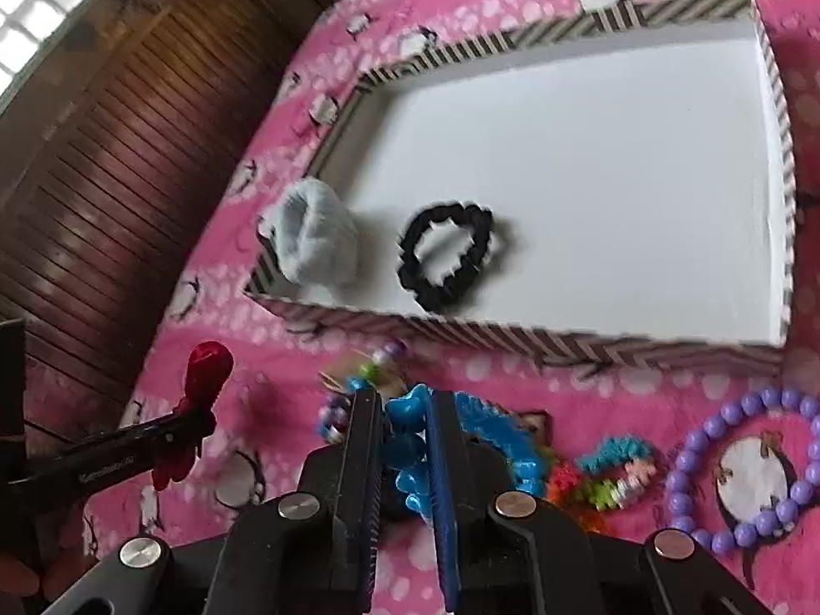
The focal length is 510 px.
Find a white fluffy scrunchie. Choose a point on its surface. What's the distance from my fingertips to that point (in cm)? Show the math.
Where the fingertips would meet: at (396, 417), depth ≈ 12.9 cm
White fluffy scrunchie: at (311, 228), depth ≈ 33.0 cm
Forward = object depth - fingertip depth = 33.0 - 12.9 = 20.1 cm
Right of the fingertips ≈ -5.4 cm
Down from the fingertips ≈ -6.8 cm
Straight-line distance = √(forward² + right² + down²) = √(20.1² + (-5.4)² + (-6.8)²) = 21.9 cm
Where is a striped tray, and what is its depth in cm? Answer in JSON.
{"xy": [670, 119], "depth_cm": 25.5}
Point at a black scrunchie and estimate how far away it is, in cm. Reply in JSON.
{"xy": [435, 295], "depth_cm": 28.1}
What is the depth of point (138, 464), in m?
0.237
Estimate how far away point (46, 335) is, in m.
0.506
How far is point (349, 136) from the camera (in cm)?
42.4
